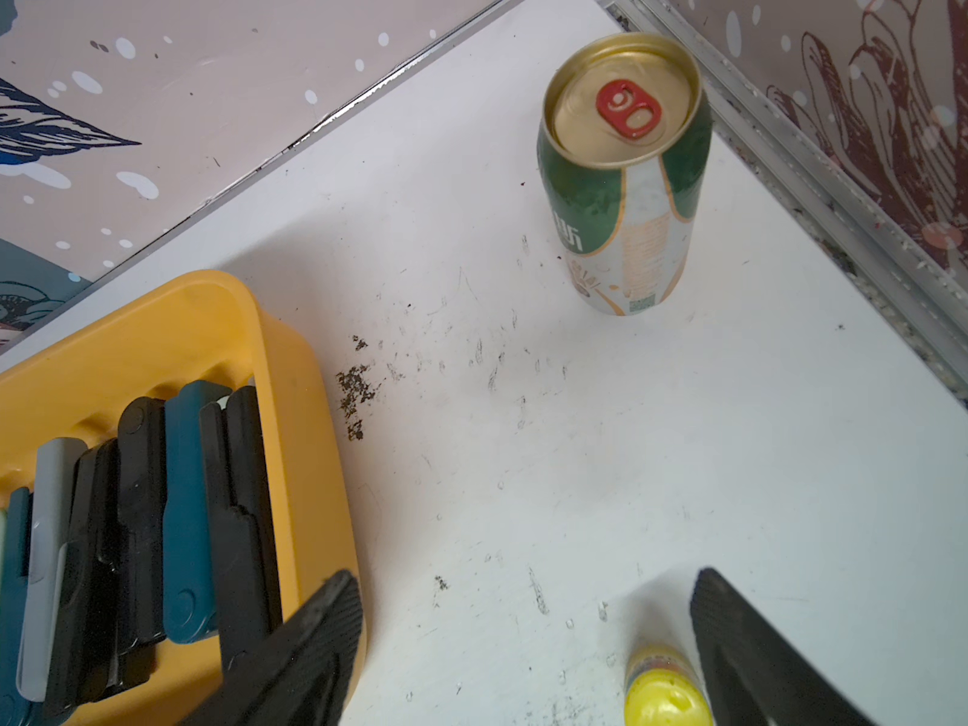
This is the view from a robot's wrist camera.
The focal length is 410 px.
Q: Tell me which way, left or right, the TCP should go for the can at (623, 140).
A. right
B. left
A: A
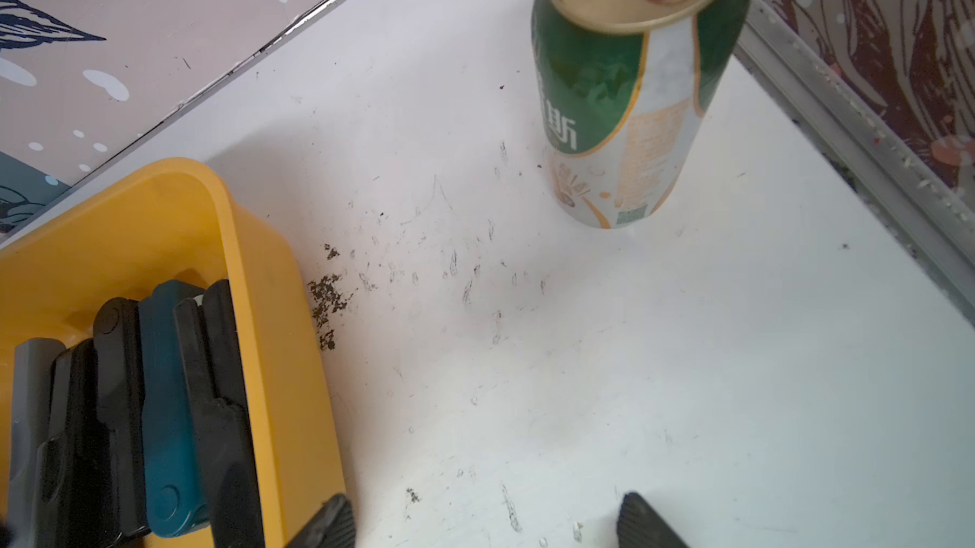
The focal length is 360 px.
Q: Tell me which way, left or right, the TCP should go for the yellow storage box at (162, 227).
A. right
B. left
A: B
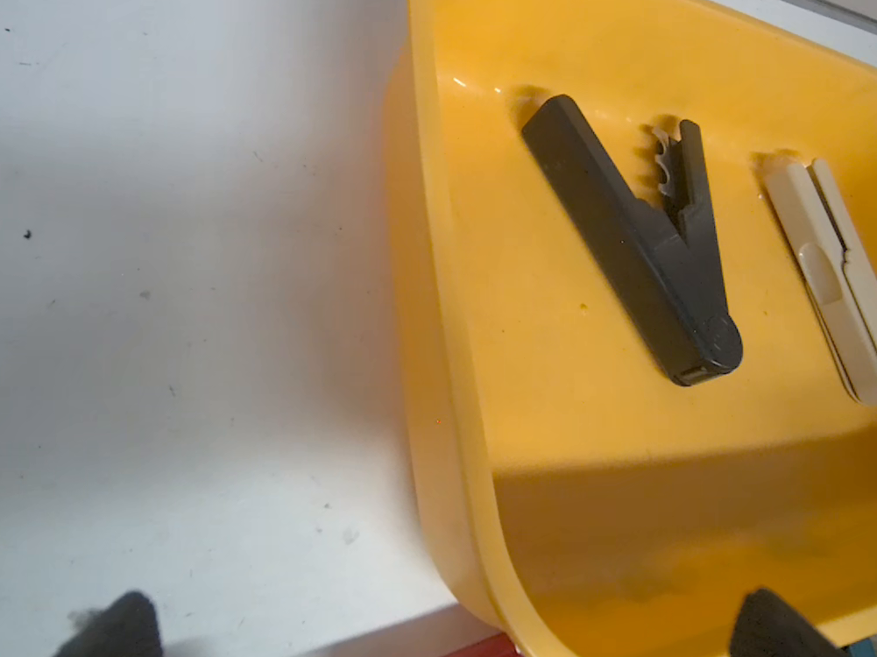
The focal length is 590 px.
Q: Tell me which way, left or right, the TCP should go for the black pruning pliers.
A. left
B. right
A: B
